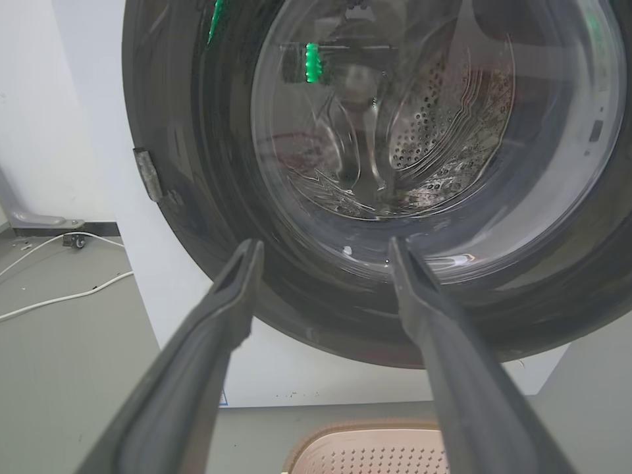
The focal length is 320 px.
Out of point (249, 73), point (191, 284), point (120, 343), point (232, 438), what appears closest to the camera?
point (249, 73)

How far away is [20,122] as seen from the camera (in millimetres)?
850

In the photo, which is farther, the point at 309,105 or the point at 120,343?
the point at 120,343

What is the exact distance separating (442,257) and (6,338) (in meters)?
0.90

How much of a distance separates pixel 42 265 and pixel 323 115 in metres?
1.00

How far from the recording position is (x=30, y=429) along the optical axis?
1.763ft

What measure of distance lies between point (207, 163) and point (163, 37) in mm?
102

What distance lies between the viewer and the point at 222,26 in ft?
0.79

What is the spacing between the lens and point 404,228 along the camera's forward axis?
0.40m

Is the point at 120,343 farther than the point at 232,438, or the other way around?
the point at 120,343

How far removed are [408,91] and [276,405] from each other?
0.50 metres

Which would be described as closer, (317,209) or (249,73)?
(249,73)

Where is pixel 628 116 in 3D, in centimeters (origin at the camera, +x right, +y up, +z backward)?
(28.2, 10.9, -26.4)

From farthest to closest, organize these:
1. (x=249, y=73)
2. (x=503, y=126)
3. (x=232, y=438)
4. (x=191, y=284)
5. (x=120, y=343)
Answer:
(x=120, y=343)
(x=232, y=438)
(x=191, y=284)
(x=503, y=126)
(x=249, y=73)

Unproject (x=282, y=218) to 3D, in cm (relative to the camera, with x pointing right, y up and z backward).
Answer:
(-3.7, 2.0, -35.4)

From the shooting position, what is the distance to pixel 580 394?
1.866ft

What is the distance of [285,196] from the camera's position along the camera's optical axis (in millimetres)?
353

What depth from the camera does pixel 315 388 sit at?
50.8 cm

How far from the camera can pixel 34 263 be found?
93.2 cm

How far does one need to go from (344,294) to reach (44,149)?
987mm

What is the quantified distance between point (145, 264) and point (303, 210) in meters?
0.19

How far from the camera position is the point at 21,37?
74.1 centimetres

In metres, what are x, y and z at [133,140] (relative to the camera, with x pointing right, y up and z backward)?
(-0.152, 0.081, -0.273)
